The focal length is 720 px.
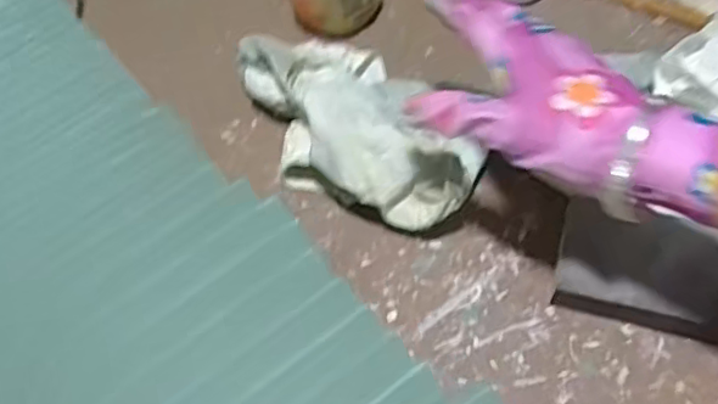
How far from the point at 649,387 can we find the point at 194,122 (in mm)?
354

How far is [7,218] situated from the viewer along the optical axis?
1.221 feet

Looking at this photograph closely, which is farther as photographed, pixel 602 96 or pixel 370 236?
pixel 370 236

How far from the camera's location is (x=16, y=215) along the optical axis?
1.223 feet

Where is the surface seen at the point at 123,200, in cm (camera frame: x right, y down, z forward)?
(-12.2, -0.1, 37.3)

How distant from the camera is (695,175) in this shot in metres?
0.316

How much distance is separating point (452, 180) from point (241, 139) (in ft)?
0.555

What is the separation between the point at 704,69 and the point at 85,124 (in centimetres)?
38.8

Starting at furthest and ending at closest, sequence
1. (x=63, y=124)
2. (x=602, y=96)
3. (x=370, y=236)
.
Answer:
(x=370, y=236) > (x=63, y=124) > (x=602, y=96)

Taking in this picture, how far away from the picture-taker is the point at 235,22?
1.885 feet

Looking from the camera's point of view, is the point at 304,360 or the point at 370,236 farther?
the point at 370,236

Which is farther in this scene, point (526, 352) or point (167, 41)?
point (167, 41)

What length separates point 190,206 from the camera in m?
0.370

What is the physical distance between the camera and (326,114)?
0.461 m

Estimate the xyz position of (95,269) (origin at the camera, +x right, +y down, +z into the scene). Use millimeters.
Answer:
(-129, 33, 353)

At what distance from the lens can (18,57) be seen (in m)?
0.437

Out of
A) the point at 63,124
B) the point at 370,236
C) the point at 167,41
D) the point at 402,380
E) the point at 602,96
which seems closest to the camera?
the point at 402,380

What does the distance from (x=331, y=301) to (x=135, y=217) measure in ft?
0.368

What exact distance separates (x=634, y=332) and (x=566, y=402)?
0.204 ft

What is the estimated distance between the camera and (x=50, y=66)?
1.411ft

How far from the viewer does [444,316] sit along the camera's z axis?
1.450ft

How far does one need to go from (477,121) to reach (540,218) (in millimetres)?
132

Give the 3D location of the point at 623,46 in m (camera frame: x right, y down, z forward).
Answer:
(0.209, -0.122, 0.570)
